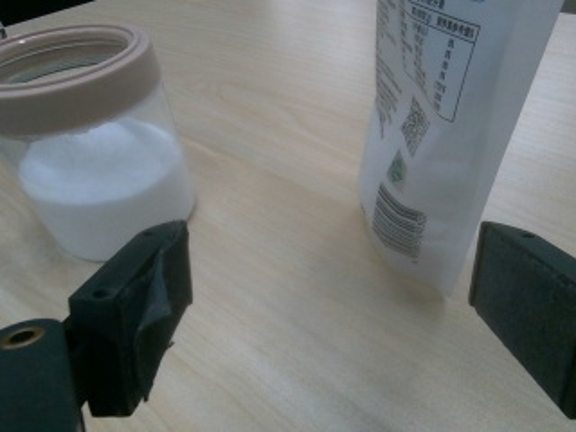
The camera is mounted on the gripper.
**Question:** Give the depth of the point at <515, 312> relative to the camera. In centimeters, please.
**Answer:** 8.2 centimeters.

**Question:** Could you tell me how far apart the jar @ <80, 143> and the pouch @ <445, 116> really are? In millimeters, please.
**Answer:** 135 millimeters.

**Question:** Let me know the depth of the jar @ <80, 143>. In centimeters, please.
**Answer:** 15.5 centimeters.

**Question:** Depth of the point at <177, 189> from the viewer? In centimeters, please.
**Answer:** 20.3 centimeters.

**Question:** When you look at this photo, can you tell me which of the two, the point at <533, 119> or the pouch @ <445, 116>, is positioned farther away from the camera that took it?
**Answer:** The point at <533, 119>.

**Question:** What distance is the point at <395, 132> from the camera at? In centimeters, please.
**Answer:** 15.4 centimeters.

